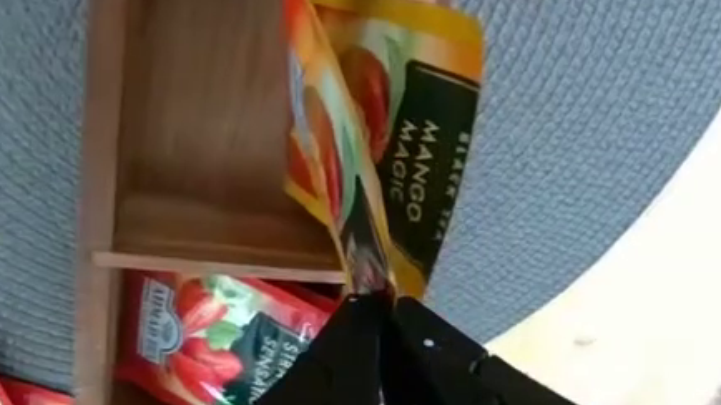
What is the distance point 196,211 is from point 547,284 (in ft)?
0.572

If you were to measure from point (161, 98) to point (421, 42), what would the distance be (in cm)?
8.9

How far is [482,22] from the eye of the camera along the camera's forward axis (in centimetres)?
19.4

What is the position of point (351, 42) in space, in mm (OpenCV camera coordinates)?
(-3, -40, 134)

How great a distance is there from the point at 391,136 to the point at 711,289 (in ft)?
0.871

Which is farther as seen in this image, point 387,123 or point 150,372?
point 150,372

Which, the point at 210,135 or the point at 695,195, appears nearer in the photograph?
the point at 210,135

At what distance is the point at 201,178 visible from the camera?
0.182 m

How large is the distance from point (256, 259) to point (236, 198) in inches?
1.22

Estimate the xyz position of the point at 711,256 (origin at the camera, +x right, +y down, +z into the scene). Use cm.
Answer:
(18.4, 2.9, 29.4)

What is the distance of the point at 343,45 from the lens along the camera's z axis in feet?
0.444

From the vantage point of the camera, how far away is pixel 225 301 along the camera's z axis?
0.176 m

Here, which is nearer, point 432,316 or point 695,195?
point 432,316

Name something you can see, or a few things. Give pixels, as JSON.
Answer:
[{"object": "orange tea bag", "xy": [372, 131]}]

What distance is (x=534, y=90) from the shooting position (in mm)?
213

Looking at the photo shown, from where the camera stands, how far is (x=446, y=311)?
256 mm

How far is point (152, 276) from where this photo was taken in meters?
0.176

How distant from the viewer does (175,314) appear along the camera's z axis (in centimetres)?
17.8
